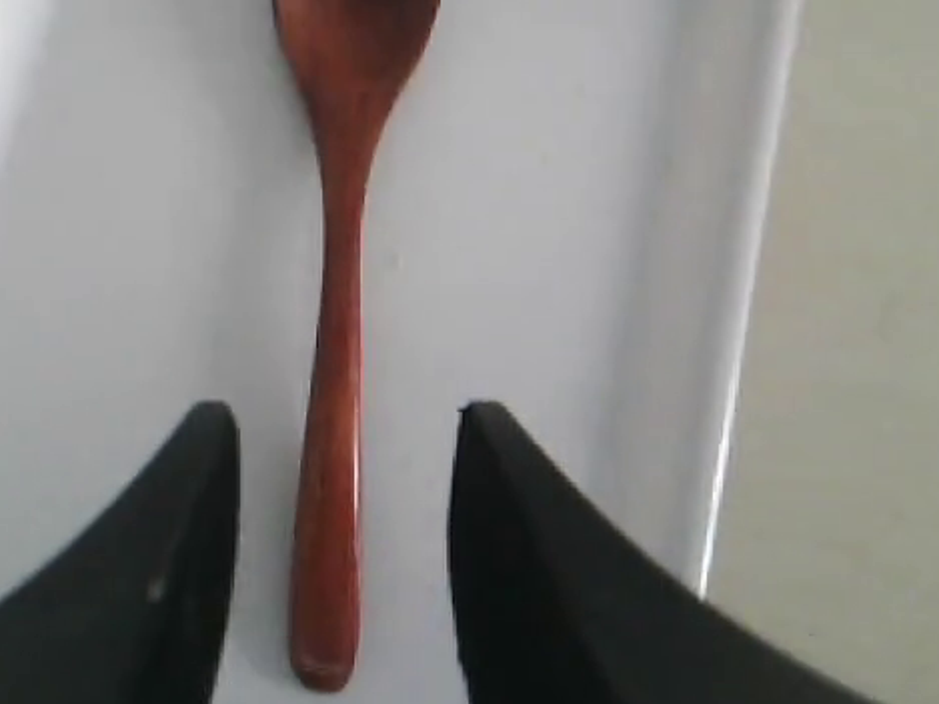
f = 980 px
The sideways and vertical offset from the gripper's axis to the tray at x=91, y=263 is 2 inches left and 1 inch down.
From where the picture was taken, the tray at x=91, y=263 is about 9 inches away.
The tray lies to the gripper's left.
